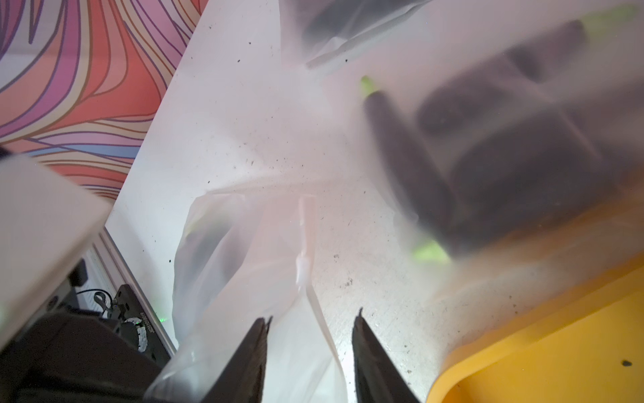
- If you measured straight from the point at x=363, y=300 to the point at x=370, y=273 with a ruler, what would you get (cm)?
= 2.8
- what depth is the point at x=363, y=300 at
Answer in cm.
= 24.1
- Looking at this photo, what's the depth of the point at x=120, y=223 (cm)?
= 47.7
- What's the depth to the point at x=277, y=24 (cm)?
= 36.0
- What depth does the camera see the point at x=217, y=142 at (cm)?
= 38.1
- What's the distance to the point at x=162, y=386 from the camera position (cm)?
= 9.7
